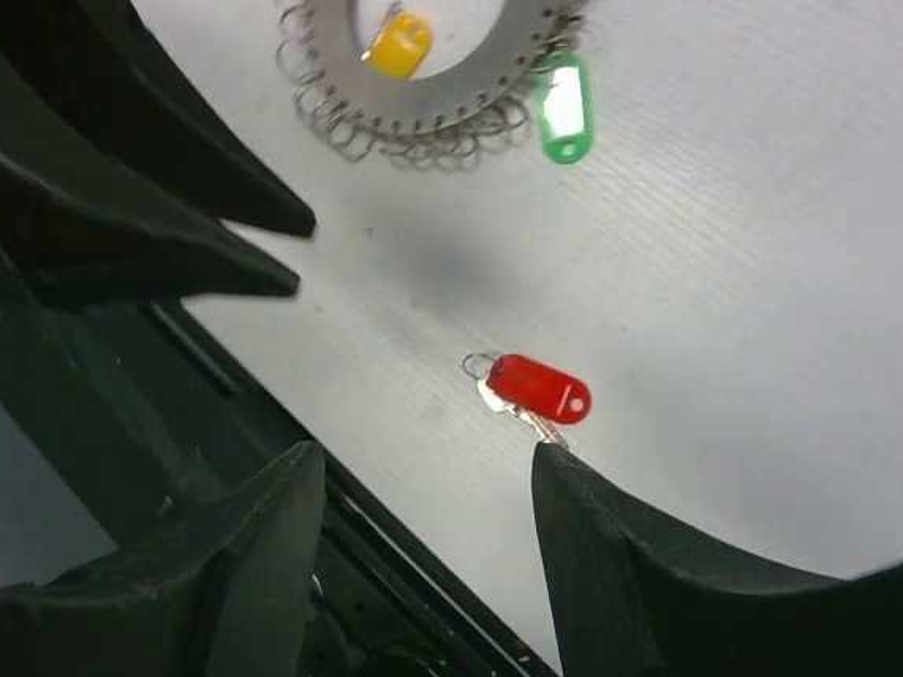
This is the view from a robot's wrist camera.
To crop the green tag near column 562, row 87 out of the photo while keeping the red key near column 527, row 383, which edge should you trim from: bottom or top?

top

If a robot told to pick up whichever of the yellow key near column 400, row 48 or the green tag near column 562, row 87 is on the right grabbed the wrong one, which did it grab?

the yellow key

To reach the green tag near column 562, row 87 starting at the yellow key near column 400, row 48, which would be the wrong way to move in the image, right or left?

left

